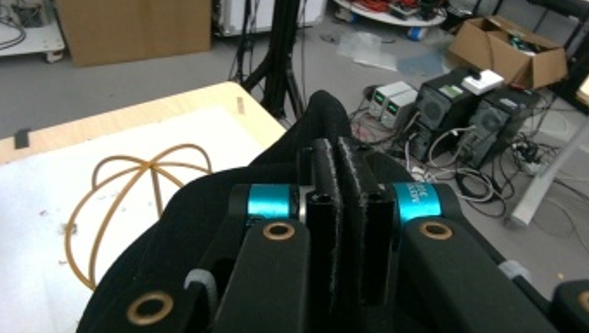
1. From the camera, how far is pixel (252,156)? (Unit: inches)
Pixel (252,156) sits about 27.4 inches away.
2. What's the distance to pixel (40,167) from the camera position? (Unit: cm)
The camera is 60.5 centimeters from pixel (40,167).
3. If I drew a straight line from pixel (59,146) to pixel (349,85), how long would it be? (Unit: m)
Straight line: 1.831 meters.
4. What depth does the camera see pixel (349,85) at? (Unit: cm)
I'd estimate 227.4 centimeters.
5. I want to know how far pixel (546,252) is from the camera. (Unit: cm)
Pixel (546,252) sits about 151.0 centimeters away.
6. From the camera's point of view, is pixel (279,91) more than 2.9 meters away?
No.
